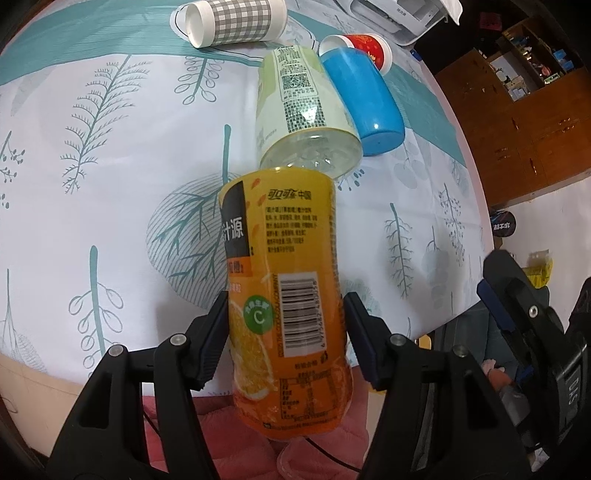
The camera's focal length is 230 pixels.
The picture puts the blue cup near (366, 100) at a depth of 17.3 centimeters.
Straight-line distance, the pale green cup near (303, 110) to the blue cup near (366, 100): 9.5 centimeters.
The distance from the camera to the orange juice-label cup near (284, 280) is 9.2 centimeters.
